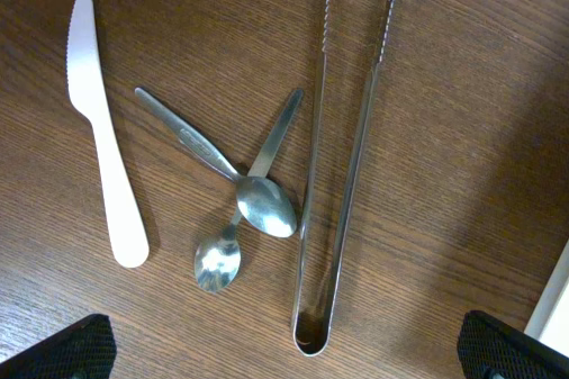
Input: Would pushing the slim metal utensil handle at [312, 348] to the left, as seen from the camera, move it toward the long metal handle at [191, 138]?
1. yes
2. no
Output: 1
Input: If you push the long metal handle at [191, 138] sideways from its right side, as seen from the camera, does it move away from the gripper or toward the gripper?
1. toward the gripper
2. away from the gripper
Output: 2
